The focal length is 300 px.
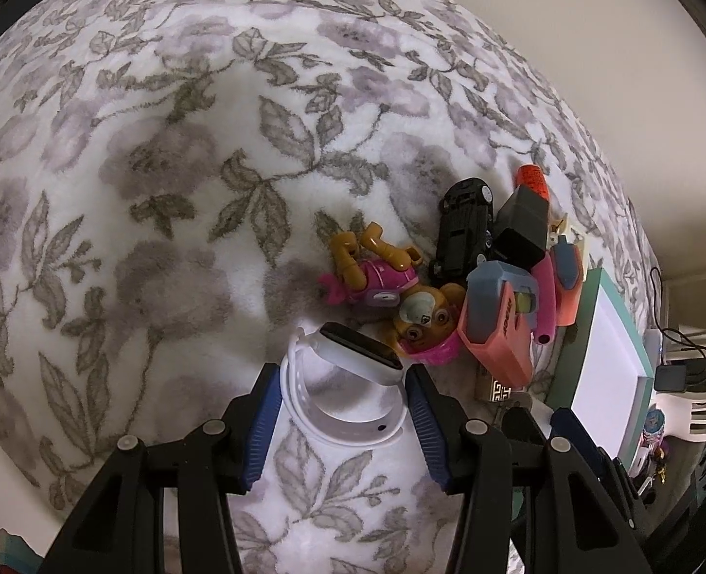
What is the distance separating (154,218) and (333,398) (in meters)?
0.130

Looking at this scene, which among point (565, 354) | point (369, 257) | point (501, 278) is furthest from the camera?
point (565, 354)

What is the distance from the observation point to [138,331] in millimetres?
114

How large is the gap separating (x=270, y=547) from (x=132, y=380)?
0.118 metres

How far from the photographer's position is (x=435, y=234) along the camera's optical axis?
6.96 inches

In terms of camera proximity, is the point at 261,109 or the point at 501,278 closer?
the point at 501,278

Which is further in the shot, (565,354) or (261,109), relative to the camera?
(565,354)

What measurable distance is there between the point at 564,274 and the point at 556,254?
0.017 metres

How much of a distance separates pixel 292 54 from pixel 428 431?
0.237m

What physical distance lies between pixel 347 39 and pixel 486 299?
228 mm

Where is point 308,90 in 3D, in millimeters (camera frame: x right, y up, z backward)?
(-28, 130, -164)

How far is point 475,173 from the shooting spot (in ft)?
0.652

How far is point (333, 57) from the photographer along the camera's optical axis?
175mm

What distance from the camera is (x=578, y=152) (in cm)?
28.6

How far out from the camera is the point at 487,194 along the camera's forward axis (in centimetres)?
15.5

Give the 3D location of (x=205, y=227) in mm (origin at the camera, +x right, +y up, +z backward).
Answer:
(-72, 30, -133)

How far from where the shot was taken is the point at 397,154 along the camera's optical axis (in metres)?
0.177

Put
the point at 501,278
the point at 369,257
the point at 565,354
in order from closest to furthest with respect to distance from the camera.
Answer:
the point at 501,278 < the point at 369,257 < the point at 565,354

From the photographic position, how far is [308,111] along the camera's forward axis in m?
0.161

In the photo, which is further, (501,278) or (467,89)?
(467,89)

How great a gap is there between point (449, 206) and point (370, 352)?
0.113 m

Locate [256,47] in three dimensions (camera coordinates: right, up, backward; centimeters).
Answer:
(-6.7, 17.4, -15.6)

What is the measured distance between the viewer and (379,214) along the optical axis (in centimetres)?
16.5
